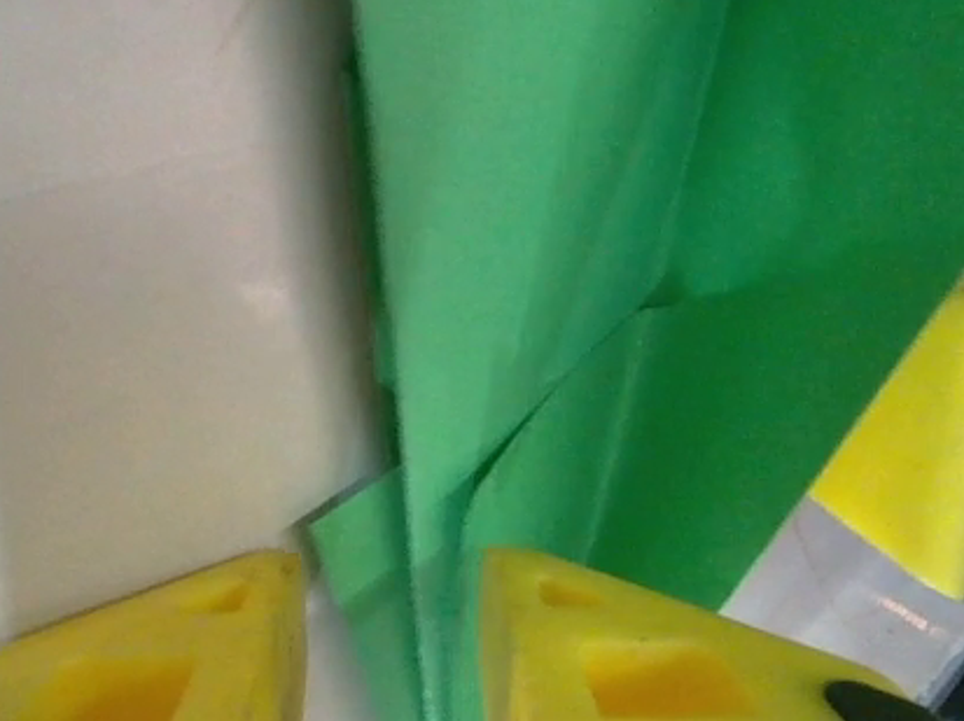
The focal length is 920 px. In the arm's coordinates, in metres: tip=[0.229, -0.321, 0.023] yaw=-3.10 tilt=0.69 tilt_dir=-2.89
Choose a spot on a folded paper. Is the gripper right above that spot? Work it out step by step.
Folded paper: at (633, 45)
Going straight down, the gripper lands at: (367, 574)
Gap right in the image ≈ 0.033 m
Gap up in the image ≈ 0.053 m
Image right, in the arm's axes = (cos(yaw), sin(yaw)) = (cos(-3.10), sin(-3.10)) = (-0.999, -0.042)
Image up, in the arm's axes = (-sin(yaw), cos(yaw)) = (0.042, -0.999)
Move = gap right × image right + gap up × image up = 0.033 × (-0.999, -0.042) + 0.053 × (0.042, -0.999) = (-0.031, -0.054) m
Goal = tip + move = (0.229, -0.321) + (-0.031, -0.054) = (0.198, -0.375) m
Distance to move = √((-0.031)² + (-0.054)²) = 0.062 m
Lined up (within 0.02 m)? 0.062 ≥ 0.02, so no
